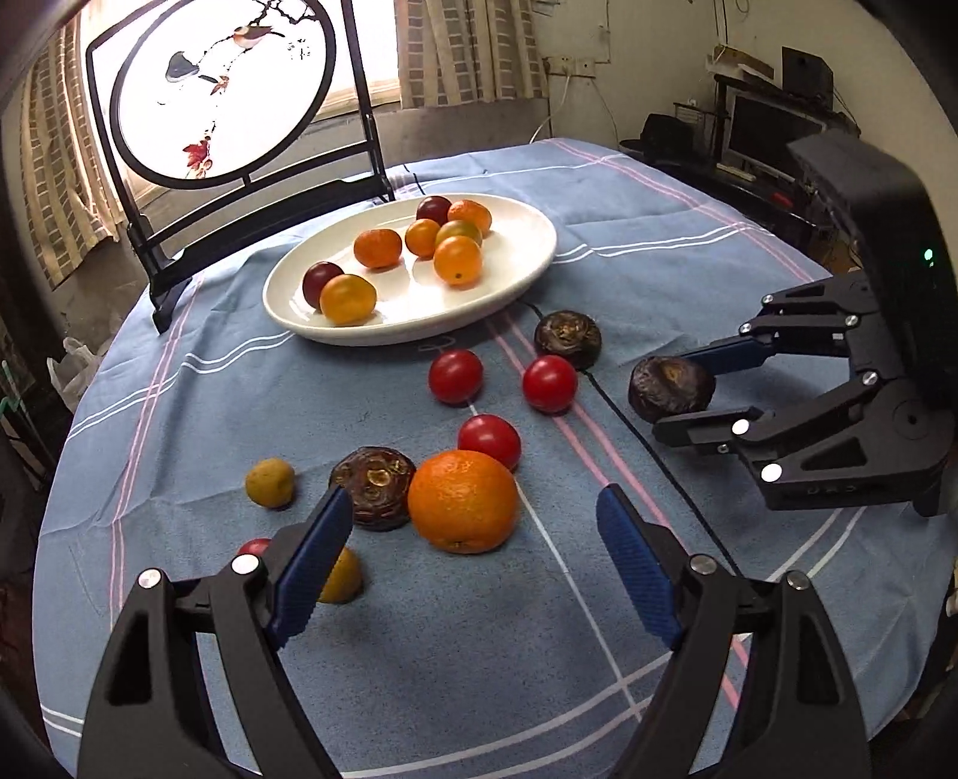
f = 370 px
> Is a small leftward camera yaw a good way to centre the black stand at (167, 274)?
Yes
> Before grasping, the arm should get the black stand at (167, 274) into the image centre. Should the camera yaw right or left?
Left
